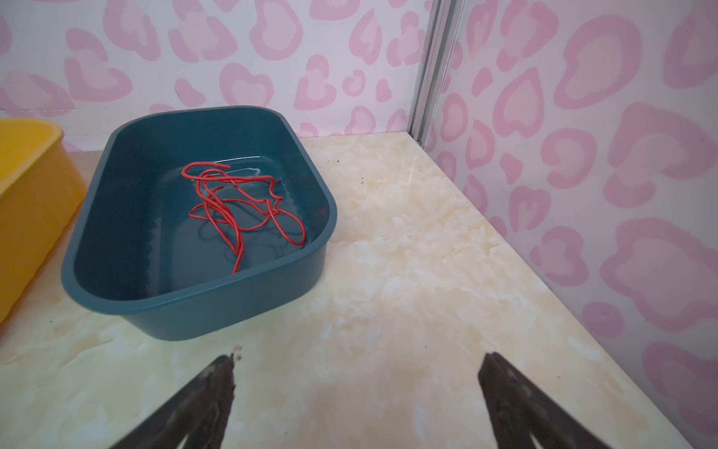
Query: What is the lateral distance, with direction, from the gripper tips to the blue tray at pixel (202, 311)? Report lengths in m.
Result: 0.093 m to the left.
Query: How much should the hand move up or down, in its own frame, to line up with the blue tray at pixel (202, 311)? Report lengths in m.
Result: 0.025 m down.
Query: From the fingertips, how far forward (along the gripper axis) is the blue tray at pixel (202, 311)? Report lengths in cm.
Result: 5.4 cm.
